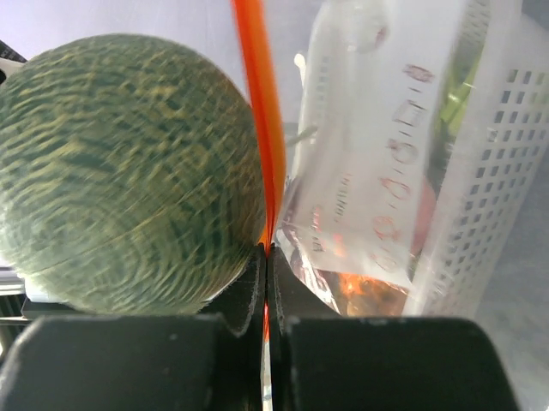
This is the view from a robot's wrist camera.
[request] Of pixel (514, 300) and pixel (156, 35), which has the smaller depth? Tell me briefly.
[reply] Pixel (514, 300), by the look of it.
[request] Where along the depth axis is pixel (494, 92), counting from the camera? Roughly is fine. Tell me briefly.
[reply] Roughly 15 cm.
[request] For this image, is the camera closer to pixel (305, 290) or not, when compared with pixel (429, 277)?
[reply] yes
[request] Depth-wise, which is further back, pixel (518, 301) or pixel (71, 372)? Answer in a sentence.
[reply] That would be pixel (518, 301).
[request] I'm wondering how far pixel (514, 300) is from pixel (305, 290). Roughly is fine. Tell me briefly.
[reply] approx 24 cm
